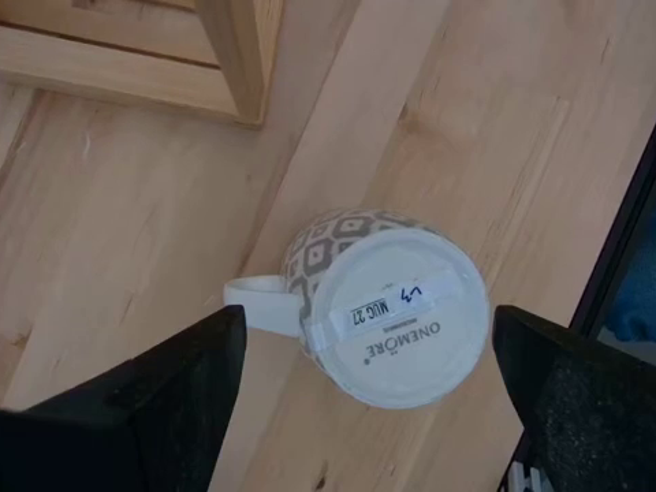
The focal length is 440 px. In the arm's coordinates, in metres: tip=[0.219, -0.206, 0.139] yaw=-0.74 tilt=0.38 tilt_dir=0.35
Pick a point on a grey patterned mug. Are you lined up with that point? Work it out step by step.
Grey patterned mug: pixel (387, 309)
Spot straight below the gripper: (342, 304)
Gap right in the picture ~ 0.016 m
Gap up in the picture ~ -0.001 m
Picture right, in the arm's axes = (cos(yaw), sin(yaw)) = (cos(-0.74), sin(-0.74)) = (0.738, -0.674)
Picture up, in the arm's axes = (-sin(yaw), cos(yaw)) = (0.674, 0.738)
Move = gap right * picture right + gap up * picture up = 0.016 * (0.738, -0.674) + (-0.001) * (0.674, 0.738) = (0.011, -0.012) m
Goal = tip + move = (0.219, -0.206) + (0.011, -0.012) = (0.230, -0.218) m
Distance to move = sqrt(0.011**2 + (-0.012)**2) = 0.016 m
Lined up (within 0.02 m)? 0.016 < 0.02, so yes
